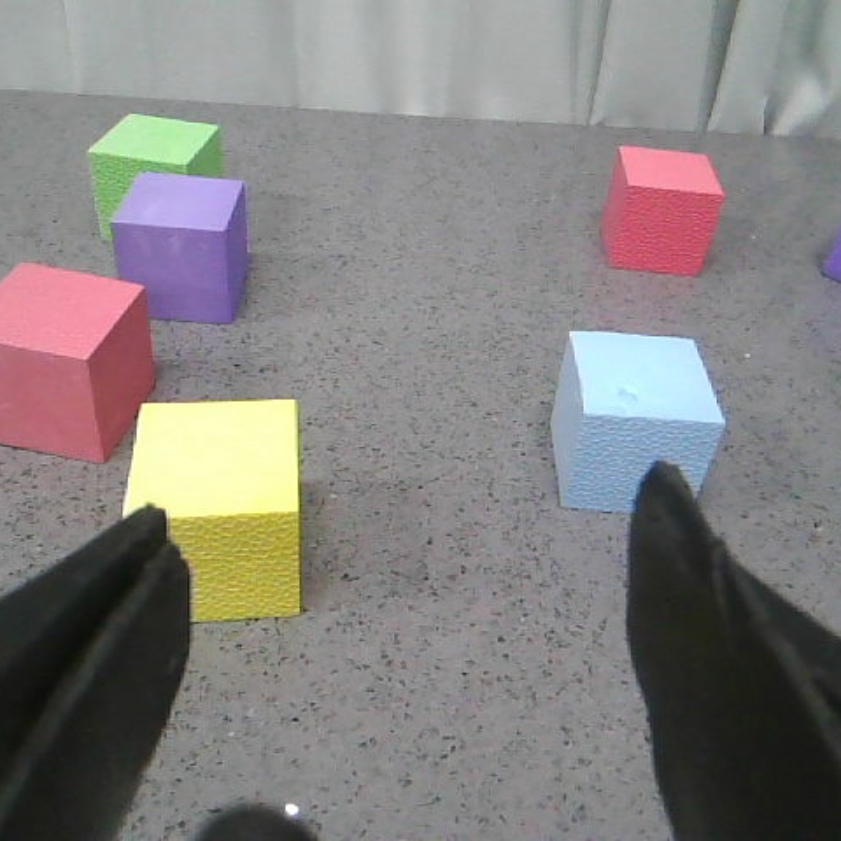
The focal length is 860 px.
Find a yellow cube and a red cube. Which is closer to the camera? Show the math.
Yellow cube: pixel (211, 463), depth ~ 31.7 cm
Red cube: pixel (55, 360), depth ~ 36.0 cm
Compare the depths: 31.7 < 36.0
Closer: yellow cube
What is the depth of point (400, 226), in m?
0.60
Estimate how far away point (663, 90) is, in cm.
76.1
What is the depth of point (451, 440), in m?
0.43
